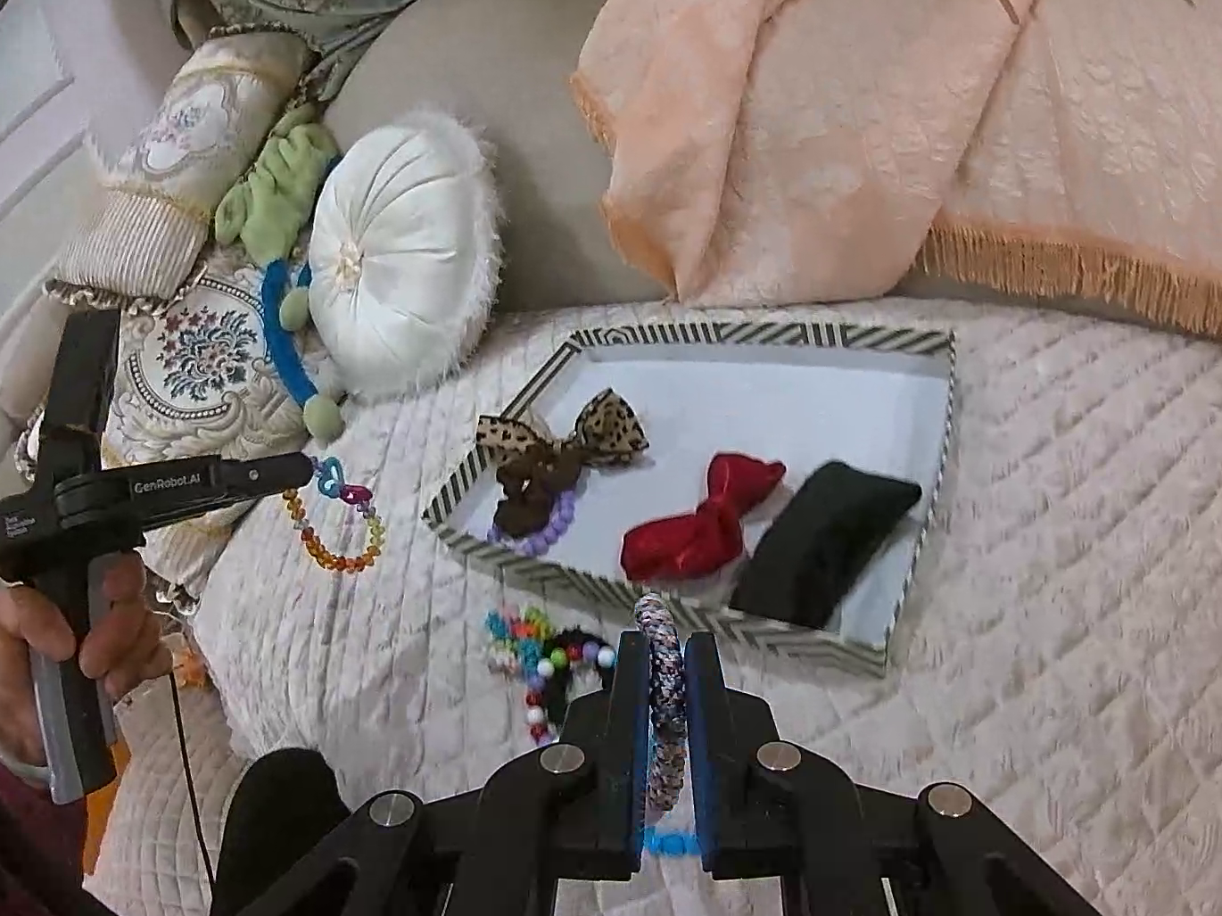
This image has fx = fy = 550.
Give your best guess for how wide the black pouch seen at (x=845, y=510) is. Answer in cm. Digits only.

5.0

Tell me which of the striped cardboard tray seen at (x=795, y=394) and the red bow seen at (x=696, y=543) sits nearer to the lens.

red bow

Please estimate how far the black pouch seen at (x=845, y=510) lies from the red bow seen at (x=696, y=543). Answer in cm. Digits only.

8.0

